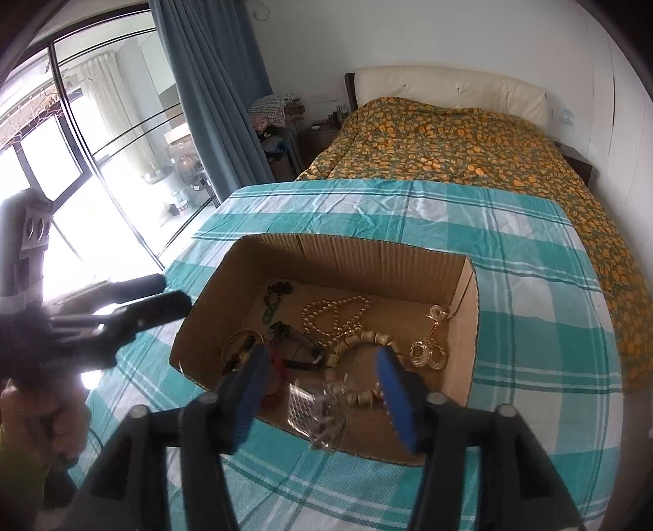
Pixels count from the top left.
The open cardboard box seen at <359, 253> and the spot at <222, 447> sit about 246 mm from each other.
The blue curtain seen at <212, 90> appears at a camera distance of 1196 mm.
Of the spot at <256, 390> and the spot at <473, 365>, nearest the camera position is the spot at <256, 390>.
